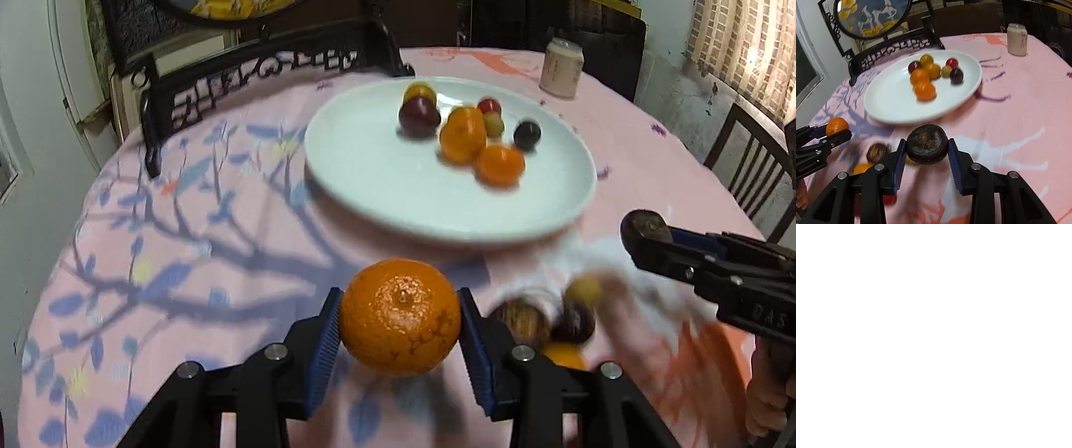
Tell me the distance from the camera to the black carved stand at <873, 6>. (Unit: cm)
31.3
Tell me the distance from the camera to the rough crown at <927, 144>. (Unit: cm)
11.2
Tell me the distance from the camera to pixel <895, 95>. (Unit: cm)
28.0
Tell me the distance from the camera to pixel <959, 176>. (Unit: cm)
7.4
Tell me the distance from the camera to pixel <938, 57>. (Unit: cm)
33.2
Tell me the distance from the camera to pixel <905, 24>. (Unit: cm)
98.4
